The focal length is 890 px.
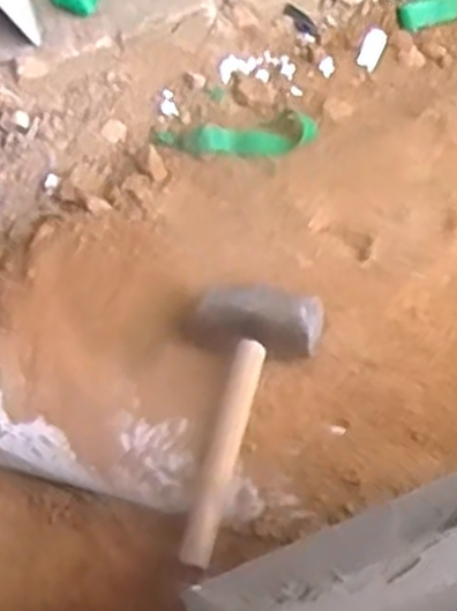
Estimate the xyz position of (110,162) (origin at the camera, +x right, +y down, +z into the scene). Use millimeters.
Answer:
(-131, -156, 1023)

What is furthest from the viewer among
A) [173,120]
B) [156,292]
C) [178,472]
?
[173,120]

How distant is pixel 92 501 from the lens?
2.811ft

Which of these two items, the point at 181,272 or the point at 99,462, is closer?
the point at 99,462

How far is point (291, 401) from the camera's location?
84.8 centimetres

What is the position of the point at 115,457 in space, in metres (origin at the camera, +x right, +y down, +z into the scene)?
(-0.105, 0.142, 0.819)

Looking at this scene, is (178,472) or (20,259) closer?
(178,472)

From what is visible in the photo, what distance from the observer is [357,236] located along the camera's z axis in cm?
94.5

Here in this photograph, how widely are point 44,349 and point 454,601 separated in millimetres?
558

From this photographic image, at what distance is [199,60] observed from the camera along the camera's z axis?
105.9cm

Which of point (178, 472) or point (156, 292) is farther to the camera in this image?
point (156, 292)

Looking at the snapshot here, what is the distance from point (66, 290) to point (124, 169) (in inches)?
7.21

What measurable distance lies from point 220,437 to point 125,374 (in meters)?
0.134

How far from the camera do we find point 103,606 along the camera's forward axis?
80.0 cm

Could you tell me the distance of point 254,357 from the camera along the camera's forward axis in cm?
82.1

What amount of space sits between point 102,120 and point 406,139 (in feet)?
1.117

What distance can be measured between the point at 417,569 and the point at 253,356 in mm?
417

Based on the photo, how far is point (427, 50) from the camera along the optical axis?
3.520 ft

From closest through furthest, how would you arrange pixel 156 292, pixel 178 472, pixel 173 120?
pixel 178 472 → pixel 156 292 → pixel 173 120

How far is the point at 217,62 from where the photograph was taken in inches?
41.99

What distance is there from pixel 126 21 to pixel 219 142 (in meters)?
0.162

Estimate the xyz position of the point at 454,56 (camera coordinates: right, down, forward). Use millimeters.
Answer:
(262, -284, 1071)

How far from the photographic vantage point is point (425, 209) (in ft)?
3.121
